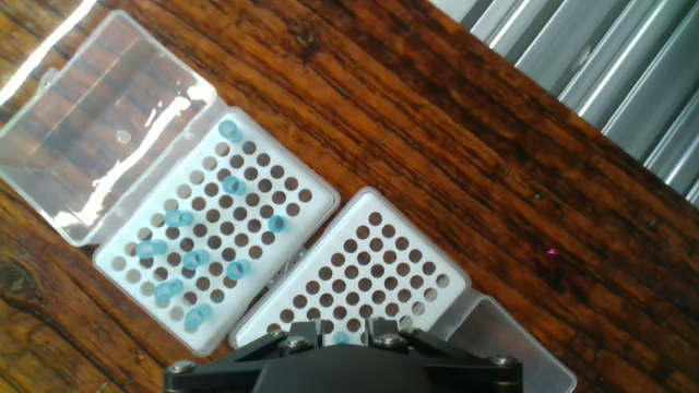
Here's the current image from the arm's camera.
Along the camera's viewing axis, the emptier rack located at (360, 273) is 28 cm out.
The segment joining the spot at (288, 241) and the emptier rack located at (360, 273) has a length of 4 cm.
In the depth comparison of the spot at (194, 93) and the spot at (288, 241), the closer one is the spot at (288, 241).
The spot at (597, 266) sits 34 cm from the camera.
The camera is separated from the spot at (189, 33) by 33 cm.
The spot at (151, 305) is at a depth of 27 cm.
